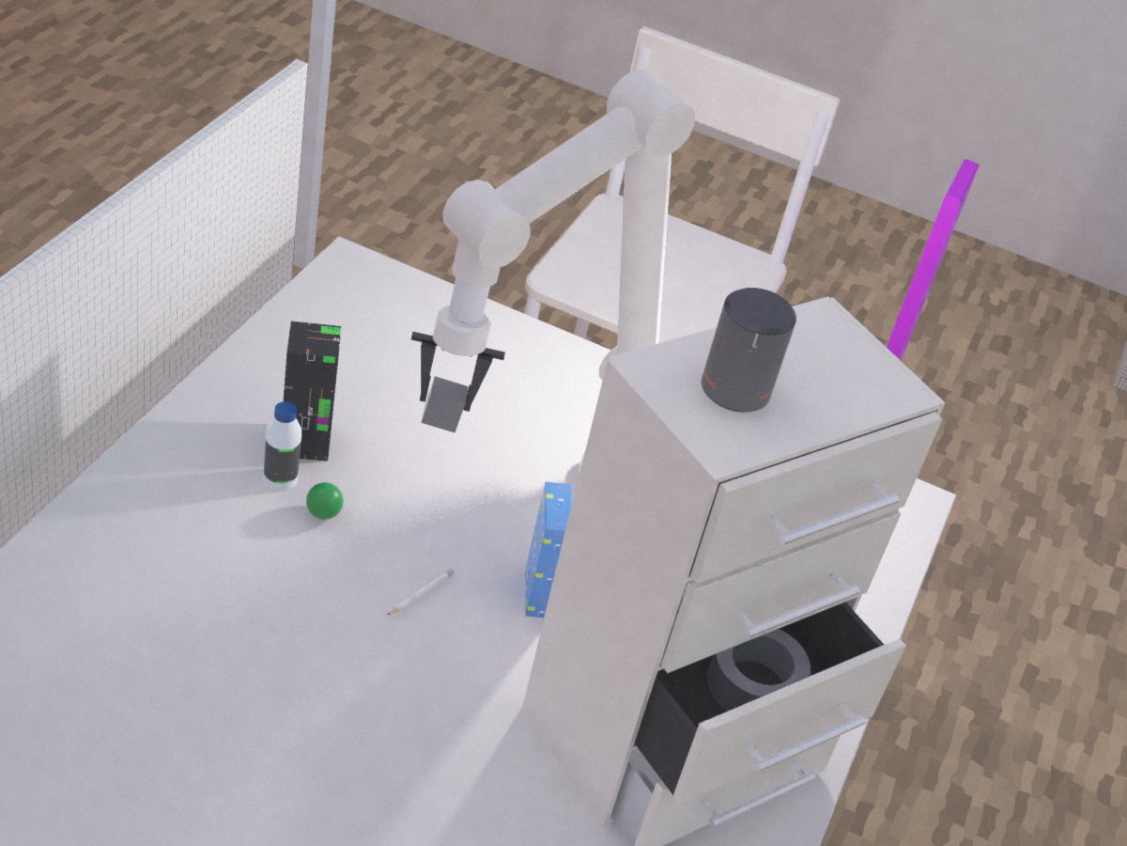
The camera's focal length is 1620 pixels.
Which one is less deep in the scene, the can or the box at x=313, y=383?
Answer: The can is closest.
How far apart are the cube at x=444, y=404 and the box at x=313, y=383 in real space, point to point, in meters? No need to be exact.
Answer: ~0.3m
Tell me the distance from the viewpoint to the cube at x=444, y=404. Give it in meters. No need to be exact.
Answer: That's 2.0m.
